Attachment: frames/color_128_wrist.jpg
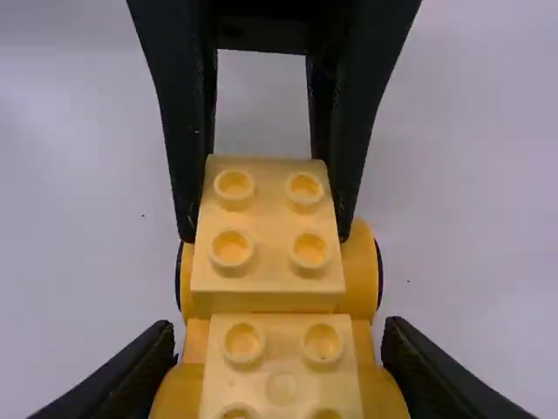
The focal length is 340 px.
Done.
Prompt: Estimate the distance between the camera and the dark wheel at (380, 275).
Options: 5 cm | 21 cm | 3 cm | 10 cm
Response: 10 cm

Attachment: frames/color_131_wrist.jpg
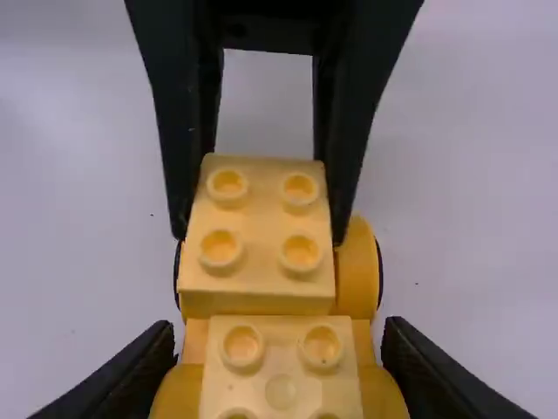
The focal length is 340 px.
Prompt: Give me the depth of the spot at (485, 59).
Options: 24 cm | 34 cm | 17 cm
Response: 24 cm

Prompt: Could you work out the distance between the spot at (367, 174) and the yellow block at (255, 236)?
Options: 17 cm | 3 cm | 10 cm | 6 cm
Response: 10 cm

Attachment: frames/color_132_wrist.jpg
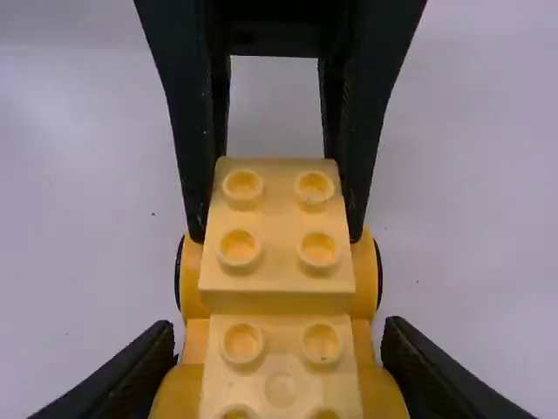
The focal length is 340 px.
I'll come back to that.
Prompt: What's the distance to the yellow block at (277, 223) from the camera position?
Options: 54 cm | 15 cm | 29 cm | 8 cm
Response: 8 cm

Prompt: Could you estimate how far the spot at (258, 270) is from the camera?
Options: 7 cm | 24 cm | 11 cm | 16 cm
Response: 7 cm

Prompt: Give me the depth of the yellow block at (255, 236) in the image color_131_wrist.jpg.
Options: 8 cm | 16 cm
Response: 8 cm

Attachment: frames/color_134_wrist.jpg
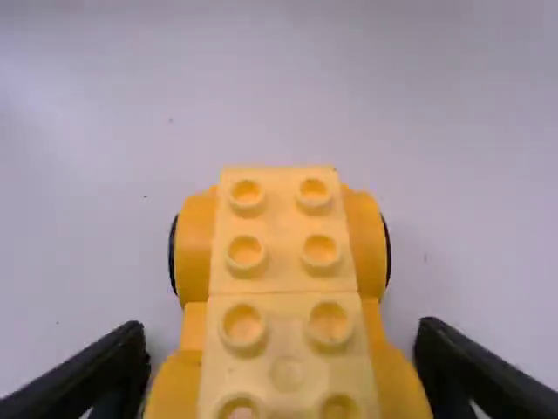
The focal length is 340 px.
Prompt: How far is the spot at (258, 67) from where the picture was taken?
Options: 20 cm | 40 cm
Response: 20 cm

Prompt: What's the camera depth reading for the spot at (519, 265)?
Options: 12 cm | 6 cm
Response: 12 cm

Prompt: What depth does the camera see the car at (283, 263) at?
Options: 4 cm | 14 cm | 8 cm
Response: 8 cm

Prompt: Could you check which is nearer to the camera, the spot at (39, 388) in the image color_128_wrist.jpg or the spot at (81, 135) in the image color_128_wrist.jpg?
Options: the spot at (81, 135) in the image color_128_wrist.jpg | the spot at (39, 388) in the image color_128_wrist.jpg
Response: the spot at (39, 388) in the image color_128_wrist.jpg

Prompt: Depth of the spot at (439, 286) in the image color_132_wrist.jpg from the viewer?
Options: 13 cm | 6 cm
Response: 13 cm

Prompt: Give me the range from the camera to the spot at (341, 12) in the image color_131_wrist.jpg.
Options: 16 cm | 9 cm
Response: 9 cm

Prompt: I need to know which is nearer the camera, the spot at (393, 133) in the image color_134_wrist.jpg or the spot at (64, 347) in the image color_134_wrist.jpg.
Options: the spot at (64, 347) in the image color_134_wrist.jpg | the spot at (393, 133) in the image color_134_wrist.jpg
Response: the spot at (64, 347) in the image color_134_wrist.jpg

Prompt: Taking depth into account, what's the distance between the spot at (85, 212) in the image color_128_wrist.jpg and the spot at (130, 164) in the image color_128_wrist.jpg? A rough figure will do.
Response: 3 cm

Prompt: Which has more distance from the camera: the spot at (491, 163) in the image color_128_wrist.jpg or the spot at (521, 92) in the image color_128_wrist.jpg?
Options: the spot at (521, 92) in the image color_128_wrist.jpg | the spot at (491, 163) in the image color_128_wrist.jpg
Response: the spot at (521, 92) in the image color_128_wrist.jpg

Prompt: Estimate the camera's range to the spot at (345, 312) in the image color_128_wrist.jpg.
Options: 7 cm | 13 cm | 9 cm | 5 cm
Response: 9 cm

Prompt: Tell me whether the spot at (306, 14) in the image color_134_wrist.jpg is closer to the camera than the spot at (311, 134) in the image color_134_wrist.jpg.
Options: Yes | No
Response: No

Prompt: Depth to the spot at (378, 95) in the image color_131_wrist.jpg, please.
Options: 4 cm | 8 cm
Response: 8 cm

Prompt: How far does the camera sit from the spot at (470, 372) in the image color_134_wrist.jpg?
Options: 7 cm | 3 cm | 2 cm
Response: 7 cm

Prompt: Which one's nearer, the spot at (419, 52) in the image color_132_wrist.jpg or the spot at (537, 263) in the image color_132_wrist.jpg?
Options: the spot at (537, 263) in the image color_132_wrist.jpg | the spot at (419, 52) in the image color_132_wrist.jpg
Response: the spot at (537, 263) in the image color_132_wrist.jpg

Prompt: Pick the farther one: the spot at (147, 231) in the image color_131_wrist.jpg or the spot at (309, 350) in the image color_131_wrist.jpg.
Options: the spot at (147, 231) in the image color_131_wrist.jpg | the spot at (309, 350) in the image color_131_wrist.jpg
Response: the spot at (147, 231) in the image color_131_wrist.jpg

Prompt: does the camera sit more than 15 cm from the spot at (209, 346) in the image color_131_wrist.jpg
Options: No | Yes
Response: No

